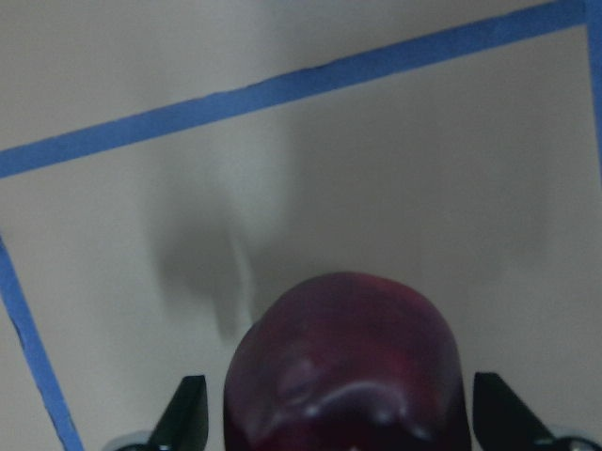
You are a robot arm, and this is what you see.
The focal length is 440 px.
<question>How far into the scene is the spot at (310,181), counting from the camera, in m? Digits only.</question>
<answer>0.165</answer>
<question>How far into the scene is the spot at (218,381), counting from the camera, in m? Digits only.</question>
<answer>0.184</answer>
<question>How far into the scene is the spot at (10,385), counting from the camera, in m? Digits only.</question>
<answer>0.186</answer>
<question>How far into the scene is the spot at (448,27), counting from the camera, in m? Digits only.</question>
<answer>0.151</answer>
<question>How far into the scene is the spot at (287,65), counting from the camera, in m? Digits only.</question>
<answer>0.156</answer>
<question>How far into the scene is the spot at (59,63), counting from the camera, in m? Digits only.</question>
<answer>0.157</answer>
